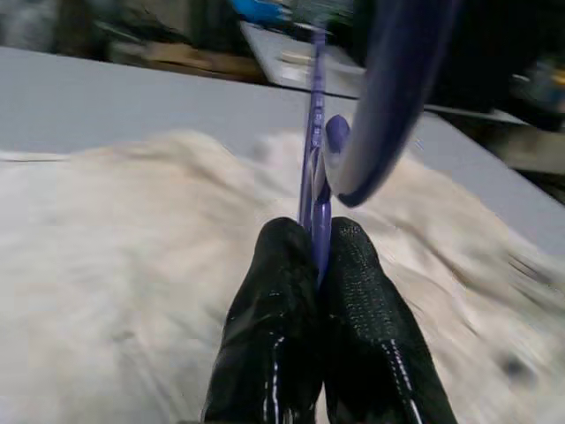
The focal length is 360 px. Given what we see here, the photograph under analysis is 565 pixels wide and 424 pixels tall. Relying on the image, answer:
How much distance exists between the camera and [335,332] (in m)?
0.062

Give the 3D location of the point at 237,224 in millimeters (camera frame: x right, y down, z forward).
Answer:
(-39, 13, 306)

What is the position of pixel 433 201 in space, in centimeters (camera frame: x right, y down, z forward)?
(18.1, -0.9, 42.8)

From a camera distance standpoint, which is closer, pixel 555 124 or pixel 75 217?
pixel 75 217

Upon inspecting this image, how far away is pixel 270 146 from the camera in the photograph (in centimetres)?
44.5

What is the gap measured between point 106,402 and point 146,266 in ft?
0.298

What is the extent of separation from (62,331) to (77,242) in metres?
0.076

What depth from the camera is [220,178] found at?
361 millimetres

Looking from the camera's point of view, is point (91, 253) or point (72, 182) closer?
point (91, 253)

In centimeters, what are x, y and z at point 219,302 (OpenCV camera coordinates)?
(-4.1, 6.1, 23.2)

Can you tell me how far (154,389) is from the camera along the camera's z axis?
0.606 ft

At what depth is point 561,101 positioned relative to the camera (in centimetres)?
92.1

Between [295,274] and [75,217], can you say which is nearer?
[295,274]

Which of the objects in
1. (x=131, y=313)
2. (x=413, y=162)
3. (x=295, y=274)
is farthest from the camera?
(x=413, y=162)

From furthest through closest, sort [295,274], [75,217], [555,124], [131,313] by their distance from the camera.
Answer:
[555,124] → [75,217] → [131,313] → [295,274]

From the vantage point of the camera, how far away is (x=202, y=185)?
1.143ft

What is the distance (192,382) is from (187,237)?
116 mm

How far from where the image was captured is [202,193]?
33.7 centimetres

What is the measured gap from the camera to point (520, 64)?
826mm

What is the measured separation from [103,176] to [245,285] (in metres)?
0.315

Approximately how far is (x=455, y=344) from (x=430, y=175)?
29.8 centimetres

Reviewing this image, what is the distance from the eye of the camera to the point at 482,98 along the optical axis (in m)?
0.856

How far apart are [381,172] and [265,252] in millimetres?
29
